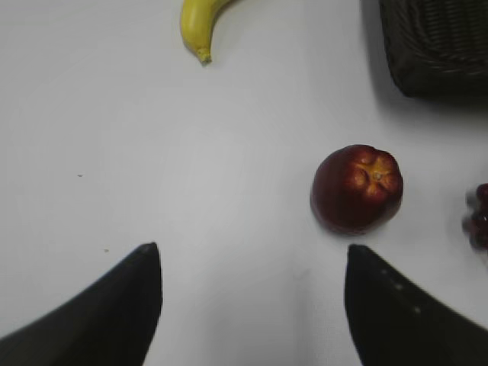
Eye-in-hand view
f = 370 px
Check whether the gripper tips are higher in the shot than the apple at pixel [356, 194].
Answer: No
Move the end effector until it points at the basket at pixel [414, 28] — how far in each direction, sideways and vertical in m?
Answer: Right: 0.126 m, up: 0.074 m
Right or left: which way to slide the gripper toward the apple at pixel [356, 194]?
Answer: Right
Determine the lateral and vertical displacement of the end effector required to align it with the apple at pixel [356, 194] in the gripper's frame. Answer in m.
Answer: Right: 0.080 m, down: 0.042 m
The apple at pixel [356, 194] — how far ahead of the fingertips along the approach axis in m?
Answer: Approximately 0.159 m
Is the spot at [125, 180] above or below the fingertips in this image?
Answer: Above
